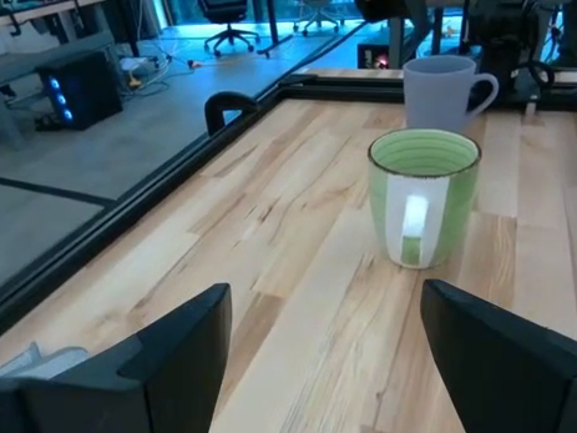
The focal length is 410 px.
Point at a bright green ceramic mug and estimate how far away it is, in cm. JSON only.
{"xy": [425, 160], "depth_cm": 36.2}
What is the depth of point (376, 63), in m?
2.24
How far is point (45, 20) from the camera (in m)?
3.09
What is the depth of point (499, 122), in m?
0.59
